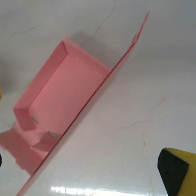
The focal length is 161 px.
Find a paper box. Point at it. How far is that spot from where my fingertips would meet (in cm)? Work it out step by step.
Where the fingertips would meet: at (79, 155), depth ≈ 9.4 cm
Paper box: at (66, 90), depth ≈ 29.5 cm
Ahead = object depth - fingertip depth = 29.5 - 9.4 = 20.1 cm
Right of the fingertips ≈ -2.1 cm
Down from the fingertips ≈ -4.8 cm
Total distance = sqrt(ahead^2 + right^2 + down^2) = sqrt(20.1^2 + (-2.1)^2 + (-4.8)^2) = 20.8 cm
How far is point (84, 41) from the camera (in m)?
0.296
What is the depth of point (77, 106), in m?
0.286
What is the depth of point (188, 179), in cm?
7.0
